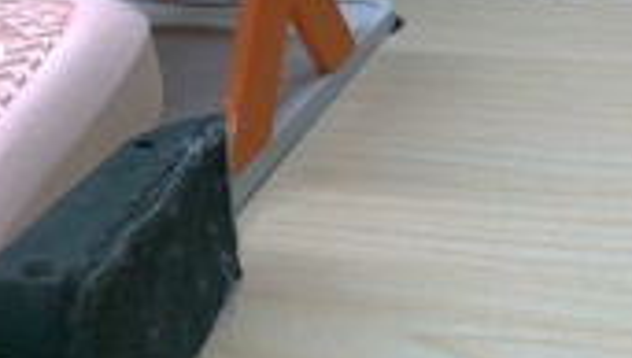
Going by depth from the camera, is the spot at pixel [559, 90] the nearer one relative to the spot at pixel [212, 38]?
yes
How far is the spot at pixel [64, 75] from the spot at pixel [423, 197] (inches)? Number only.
6.5
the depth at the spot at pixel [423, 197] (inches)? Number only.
12.0
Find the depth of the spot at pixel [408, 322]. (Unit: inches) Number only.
9.6
